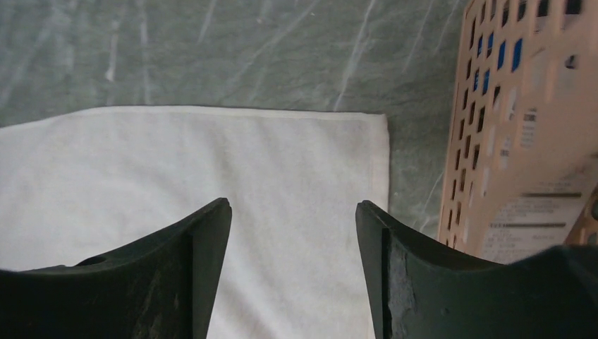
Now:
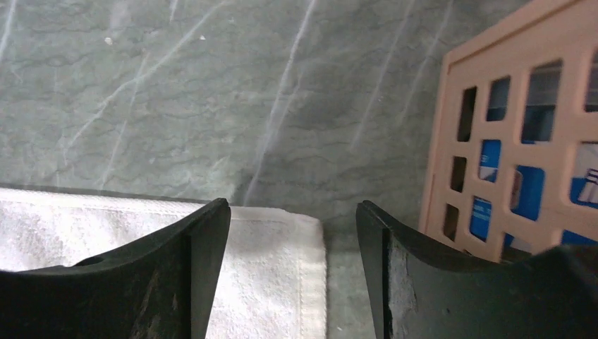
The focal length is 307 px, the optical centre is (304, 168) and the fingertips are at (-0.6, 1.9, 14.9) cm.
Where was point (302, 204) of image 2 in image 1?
[370, 109]
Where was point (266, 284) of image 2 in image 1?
[349, 160]
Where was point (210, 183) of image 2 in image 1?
[313, 98]
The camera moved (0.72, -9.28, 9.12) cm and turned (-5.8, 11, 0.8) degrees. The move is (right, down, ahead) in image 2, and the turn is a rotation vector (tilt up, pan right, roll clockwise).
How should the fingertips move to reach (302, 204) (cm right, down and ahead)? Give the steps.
Match in image 1: (370, 109)
Lens distortion: small
With the camera's turn undone = (370, 109) rotated by (5.8, -11, -0.8) degrees = (310, 77)
Disparity in y = 77 - 204 = -127 px
Pixels from centre = 77 - 168 = -91 px
Depth = (focal length * move down - pixels from centre * move ahead) / disparity = (307 * (-9.28) - (-91) * 9.12) / (-127) = (-2848.96 - (-829.92)) / (-127) = -2019.04 / (-127) = 15.9 cm
Right of the camera = (x - centre x) * depth / focal length = (302 - 304) * 15.9 / 307 = -0.1 cm
Down from the camera = (y - centre y) * depth / focal length = (204 - 168) * 15.9 / 307 = 1.9 cm
Offset = (right, down, depth) - fingertips = (-0.1, 1.9, 15.9) - (-0.6, 1.9, 14.9) = (0.5, 0.0, 1.0) cm
Would the fingertips close on that exact spot? maybe
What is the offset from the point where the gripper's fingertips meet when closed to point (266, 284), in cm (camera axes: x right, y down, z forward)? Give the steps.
Match in image 1: (349, 160)
Lens distortion: small
With the camera's turn undone = (349, 160) rotated by (5.8, -11, -0.8) degrees = (289, 129)
Disparity in y = 129 - 284 = -155 px
Pixels from centre = 129 - 168 = -39 px
Depth = (focal length * move down - pixels from centre * move ahead) / disparity = (307 * (-9.28) - (-39) * 9.12) / (-155) = (-2848.96 - (-355.68)) / (-155) = -2493.28 / (-155) = 16.1 cm
Right of the camera = (x - centre x) * depth / focal length = (266 - 304) * 16.1 / 307 = -2.0 cm
Down from the camera = (y - centre y) * depth / focal length = (284 - 168) * 16.1 / 307 = 6.1 cm
Offset = (right, down, depth) - fingertips = (-2.0, 6.1, 16.1) - (-0.6, 1.9, 14.9) = (-1.4, 4.2, 1.2) cm
Would the fingertips close on that exact spot? no
